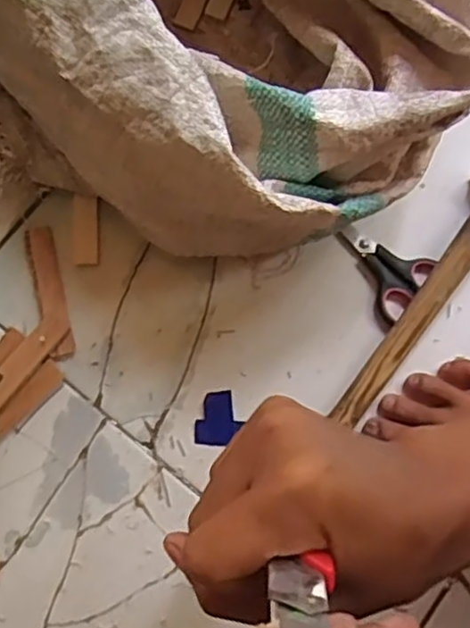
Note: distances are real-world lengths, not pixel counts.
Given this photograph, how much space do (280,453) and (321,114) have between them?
0.203 metres

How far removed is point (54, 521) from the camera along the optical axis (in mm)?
468

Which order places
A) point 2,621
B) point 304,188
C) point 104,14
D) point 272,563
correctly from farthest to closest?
point 2,621 → point 304,188 → point 104,14 → point 272,563

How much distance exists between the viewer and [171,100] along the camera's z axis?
350mm

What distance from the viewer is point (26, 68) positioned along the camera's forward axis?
0.389m

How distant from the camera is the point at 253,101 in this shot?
37.3cm

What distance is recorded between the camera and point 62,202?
0.482 m

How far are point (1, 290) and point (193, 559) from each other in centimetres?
30.5

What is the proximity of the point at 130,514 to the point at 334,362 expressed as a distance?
18.2 centimetres

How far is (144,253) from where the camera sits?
0.486 metres

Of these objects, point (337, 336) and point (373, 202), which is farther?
point (337, 336)

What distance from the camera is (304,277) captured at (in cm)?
49.7

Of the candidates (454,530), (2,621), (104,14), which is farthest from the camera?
(2,621)

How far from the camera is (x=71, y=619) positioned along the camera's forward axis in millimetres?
463

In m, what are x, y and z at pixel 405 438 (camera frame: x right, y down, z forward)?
(0.075, 0.053, 0.305)

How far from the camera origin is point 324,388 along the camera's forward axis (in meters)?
0.486

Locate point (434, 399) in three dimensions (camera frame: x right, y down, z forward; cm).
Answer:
(13.9, 5.7, 48.0)

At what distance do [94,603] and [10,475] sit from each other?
0.104 m

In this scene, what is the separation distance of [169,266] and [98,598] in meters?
0.234

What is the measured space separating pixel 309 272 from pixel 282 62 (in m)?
0.170

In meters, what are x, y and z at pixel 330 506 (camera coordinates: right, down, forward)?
(0.032, 0.065, 0.241)

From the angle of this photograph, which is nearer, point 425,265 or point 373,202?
point 373,202
